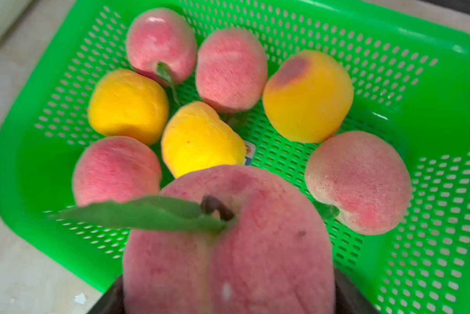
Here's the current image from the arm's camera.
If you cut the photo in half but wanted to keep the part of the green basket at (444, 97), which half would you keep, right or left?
right
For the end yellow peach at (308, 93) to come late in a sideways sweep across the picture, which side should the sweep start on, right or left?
left
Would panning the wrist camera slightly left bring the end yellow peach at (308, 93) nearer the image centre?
no
